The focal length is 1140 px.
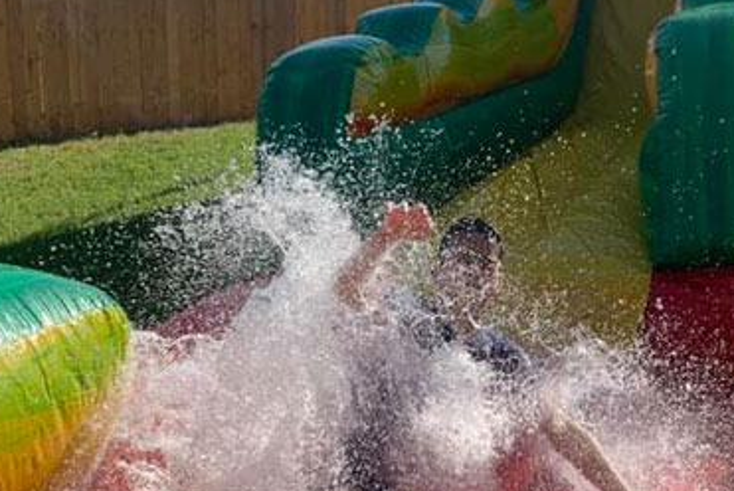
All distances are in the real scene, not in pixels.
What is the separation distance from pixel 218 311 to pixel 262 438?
1.03 m

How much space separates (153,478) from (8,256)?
8.44 feet

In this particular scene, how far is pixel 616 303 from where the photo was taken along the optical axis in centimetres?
338

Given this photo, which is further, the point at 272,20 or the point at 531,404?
the point at 272,20

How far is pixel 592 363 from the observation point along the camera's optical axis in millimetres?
3150

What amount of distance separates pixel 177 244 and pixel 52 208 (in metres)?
0.90

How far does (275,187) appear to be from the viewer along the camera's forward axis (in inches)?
145

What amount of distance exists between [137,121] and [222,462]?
7.16 m

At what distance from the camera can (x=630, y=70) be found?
5348mm

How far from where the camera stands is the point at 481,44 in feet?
14.9

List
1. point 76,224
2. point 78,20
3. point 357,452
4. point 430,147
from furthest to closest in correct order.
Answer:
point 78,20 > point 76,224 > point 430,147 > point 357,452

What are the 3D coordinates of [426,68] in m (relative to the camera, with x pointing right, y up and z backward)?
(0.22, 0.65, -4.17)

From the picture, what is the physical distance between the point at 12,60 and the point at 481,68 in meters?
5.22

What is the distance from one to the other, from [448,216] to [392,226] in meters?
1.62

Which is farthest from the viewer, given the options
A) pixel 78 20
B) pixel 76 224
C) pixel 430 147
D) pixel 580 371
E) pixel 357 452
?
pixel 78 20

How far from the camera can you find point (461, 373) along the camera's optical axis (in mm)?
2659

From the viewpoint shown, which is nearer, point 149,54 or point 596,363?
point 596,363

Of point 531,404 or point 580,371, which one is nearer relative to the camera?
point 531,404

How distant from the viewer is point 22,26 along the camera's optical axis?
28.5 ft

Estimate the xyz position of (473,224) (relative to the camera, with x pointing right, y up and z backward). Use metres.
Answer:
(0.27, 0.05, -2.84)

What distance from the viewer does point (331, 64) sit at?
3.86 m

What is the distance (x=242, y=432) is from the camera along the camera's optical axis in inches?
102

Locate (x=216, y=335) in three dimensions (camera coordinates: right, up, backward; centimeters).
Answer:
(-41, -25, -319)
